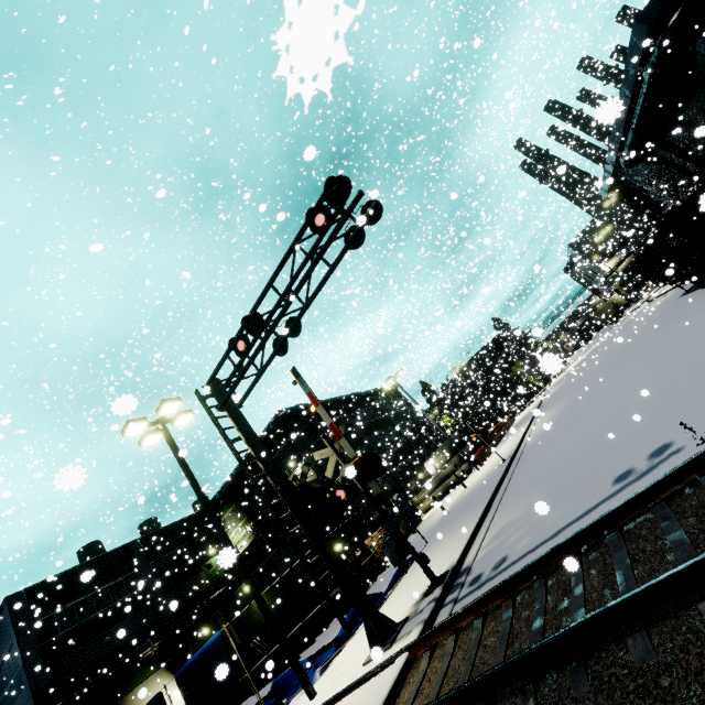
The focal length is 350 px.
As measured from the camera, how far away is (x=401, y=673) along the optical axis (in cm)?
655

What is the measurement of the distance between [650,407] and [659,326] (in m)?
14.7

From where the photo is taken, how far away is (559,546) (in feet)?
18.4

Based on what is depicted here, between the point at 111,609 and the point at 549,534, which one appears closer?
the point at 549,534

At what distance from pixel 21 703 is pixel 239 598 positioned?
1627 centimetres

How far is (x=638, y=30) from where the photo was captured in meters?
16.7

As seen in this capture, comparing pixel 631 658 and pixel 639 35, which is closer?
pixel 631 658

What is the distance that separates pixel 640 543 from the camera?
15.0 ft

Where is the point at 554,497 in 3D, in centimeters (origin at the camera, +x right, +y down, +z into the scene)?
(519, 372, 905)

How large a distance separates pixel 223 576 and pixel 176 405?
27.3 metres

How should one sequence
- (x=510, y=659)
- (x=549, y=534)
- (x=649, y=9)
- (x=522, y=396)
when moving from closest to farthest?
(x=510, y=659) < (x=549, y=534) < (x=649, y=9) < (x=522, y=396)

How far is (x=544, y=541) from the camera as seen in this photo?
23.7 ft

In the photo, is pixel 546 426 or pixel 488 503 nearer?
pixel 546 426

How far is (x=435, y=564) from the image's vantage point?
38.1ft

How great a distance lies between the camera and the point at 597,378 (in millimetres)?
21578

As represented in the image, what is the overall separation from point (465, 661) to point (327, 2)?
7461 mm

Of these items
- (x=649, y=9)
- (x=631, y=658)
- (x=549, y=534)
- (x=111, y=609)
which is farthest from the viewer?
(x=111, y=609)

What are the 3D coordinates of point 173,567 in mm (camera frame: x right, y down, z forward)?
(-16552, 19913, 32594)

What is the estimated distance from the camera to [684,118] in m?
21.3

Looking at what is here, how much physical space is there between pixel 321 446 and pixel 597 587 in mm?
29131

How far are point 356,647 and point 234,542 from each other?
29.4 metres

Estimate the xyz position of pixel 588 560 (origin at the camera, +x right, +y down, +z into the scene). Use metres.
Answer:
(3.47, 3.05, 5.18)

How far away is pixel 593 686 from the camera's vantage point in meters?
3.31
